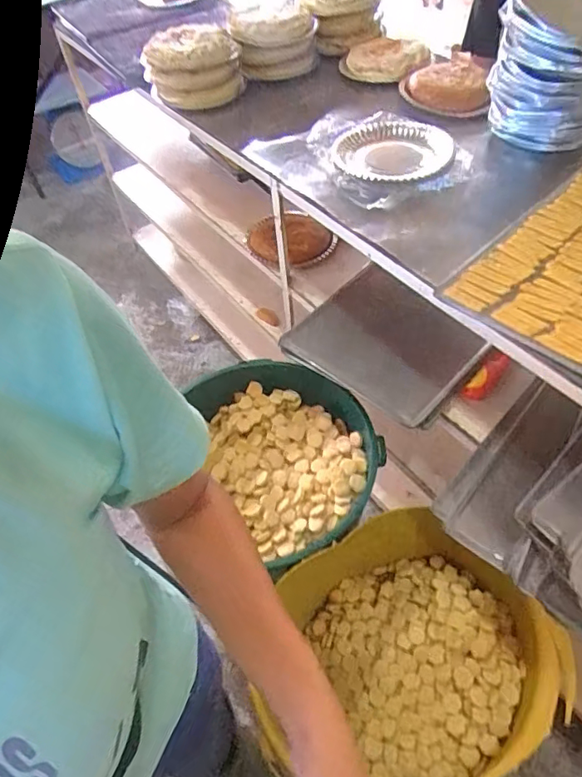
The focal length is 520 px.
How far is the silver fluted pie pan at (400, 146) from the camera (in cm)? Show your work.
Edges: (330, 152), (454, 152)
Real span ≈ 23.7 cm
Span in pixels = 454 - 330 = 124 px
Depth = focal length * real span / span in pixels = 520 * 23.7 / 124 = 99.4 cm
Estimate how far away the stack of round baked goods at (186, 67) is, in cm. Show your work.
Edges: (141, 65), (241, 65)
Real span ≈ 23.7 cm
Span in pixels = 241 - 141 = 100 px
Depth = focal length * real span / span in pixels = 520 * 23.7 / 100 = 123.2 cm
